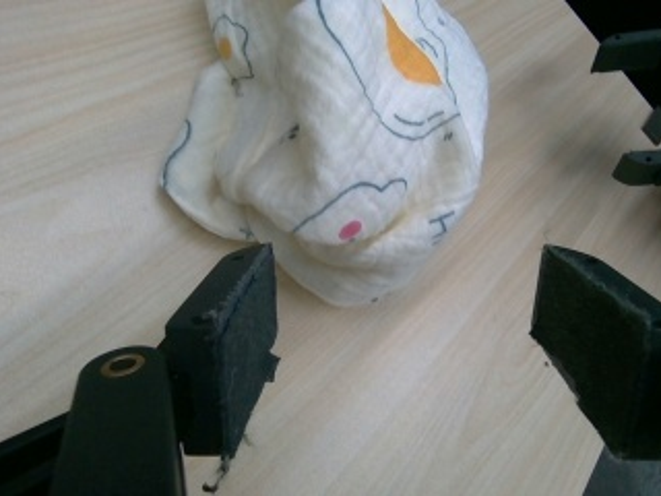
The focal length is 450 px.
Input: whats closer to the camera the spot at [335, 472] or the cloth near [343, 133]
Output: The cloth near [343, 133]
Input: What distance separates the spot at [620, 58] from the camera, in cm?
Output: 26.0 cm
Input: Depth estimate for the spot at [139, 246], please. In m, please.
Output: 0.186 m
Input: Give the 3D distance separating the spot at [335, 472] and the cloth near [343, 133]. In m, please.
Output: 0.136 m
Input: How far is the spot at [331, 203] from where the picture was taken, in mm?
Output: 135 mm
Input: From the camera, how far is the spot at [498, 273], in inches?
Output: 9.9 in
